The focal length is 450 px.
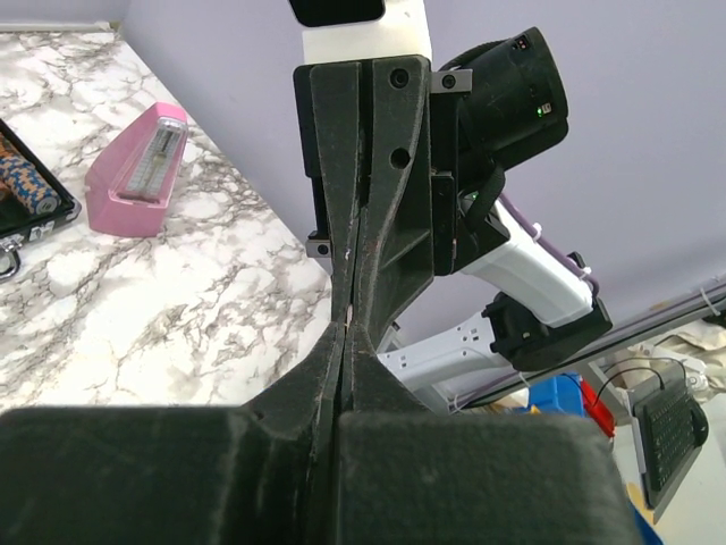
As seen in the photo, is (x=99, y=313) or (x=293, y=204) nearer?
(x=99, y=313)

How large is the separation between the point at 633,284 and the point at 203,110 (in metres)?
0.867

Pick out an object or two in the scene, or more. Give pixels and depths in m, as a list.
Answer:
- pink wedge (142, 170): 0.585 m

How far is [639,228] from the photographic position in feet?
2.279

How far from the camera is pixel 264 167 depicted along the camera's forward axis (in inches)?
35.56

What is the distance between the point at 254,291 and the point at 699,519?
2.477 meters

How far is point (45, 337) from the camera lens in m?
0.516

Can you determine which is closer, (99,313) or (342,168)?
(342,168)

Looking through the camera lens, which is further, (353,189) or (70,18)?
(70,18)

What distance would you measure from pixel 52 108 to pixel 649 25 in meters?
0.859

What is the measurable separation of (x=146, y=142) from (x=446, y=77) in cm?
48.1

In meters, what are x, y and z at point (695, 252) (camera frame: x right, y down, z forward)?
(0.510, -0.039, 0.680)

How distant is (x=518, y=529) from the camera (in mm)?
28

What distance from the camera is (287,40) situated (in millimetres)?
768

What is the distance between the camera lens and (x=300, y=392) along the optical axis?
0.088 metres

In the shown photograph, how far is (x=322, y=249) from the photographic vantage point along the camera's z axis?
0.242 m

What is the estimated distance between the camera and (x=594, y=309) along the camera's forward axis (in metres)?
0.452

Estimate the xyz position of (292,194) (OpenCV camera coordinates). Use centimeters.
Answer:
(-15.1, -17.0, 90.9)
